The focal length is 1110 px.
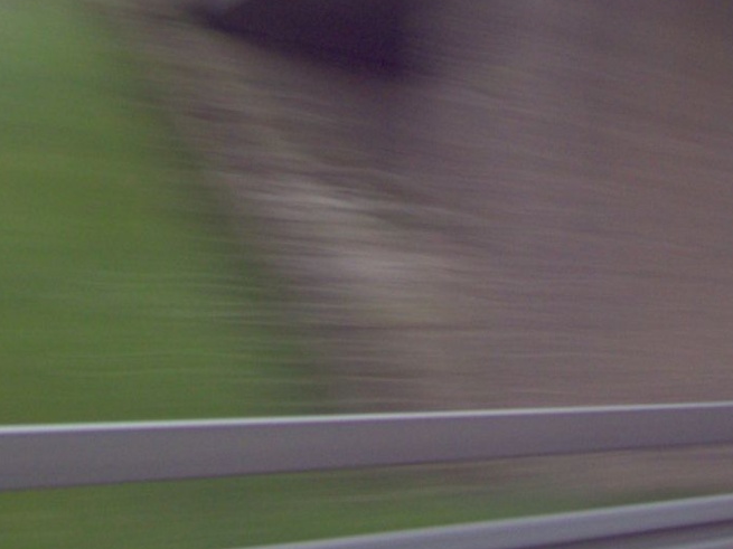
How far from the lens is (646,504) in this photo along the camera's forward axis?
308 inches

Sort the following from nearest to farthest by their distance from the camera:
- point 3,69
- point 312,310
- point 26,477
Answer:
point 26,477, point 312,310, point 3,69

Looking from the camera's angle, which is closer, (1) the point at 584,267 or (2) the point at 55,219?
(1) the point at 584,267

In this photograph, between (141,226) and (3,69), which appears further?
(3,69)

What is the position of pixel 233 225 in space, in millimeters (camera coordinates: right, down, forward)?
(-1233, -452, 11425)

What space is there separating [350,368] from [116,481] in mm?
5791

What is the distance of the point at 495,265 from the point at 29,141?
475 cm

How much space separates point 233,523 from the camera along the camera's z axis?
6.54 m

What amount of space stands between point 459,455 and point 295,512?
2.83 metres

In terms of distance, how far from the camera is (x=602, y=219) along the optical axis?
26.9 feet

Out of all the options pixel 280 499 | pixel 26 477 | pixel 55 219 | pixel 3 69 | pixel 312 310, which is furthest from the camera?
pixel 3 69

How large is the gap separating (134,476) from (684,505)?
204 inches

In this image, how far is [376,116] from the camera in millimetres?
15888

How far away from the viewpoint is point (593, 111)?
8184 millimetres

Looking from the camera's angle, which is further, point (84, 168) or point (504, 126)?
point (84, 168)

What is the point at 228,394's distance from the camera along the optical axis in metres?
7.44

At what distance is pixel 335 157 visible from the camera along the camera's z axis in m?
13.8

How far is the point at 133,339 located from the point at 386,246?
427 centimetres

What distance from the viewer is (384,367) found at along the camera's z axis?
9528mm

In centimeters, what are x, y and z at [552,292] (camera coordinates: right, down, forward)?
(134, 12, 798)

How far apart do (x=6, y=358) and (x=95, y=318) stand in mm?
814

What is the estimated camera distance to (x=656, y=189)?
8497mm

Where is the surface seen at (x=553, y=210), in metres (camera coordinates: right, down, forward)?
(1.35, -0.45, 8.01)
